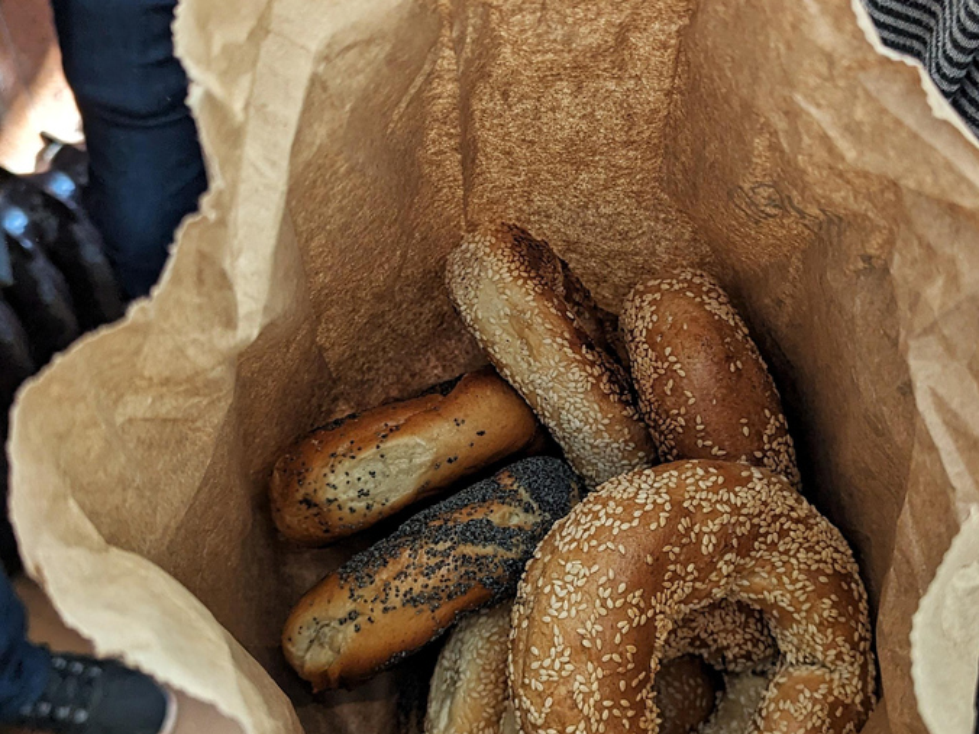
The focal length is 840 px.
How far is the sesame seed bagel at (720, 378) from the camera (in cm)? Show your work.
Edges: (639, 283), (798, 489)
Actual size: about 8.3 cm
Size in the image = sqrt((798 - 639)^2 + (489 - 283)^2) = 260 px
Distance from the camera = focal length * actual size / size in the image = 840 * 8.3 / 260 = 26.8 cm
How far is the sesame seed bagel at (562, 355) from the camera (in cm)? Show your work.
Edges: (470, 232), (643, 467)
Actual size: about 9.7 cm
Size in the image = sqrt((643 - 470)^2 + (467 - 232)^2) = 292 px
Distance from the camera = focal length * actual size / size in the image = 840 * 9.7 / 292 = 27.9 cm
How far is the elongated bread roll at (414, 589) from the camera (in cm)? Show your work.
Edges: (285, 661), (581, 485)
Actual size: about 10.9 cm
Size in the image = sqrt((581 - 285)^2 + (661 - 485)^2) = 344 px
Distance from the camera = focal length * actual size / size in the image = 840 * 10.9 / 344 = 26.6 cm
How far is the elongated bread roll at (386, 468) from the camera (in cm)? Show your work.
Edges: (270, 515), (516, 393)
Actual size: about 9.0 cm
Size in the image = sqrt((516 - 270)^2 + (515 - 393)^2) = 275 px
Distance from the camera = focal length * actual size / size in the image = 840 * 9.0 / 275 = 27.5 cm
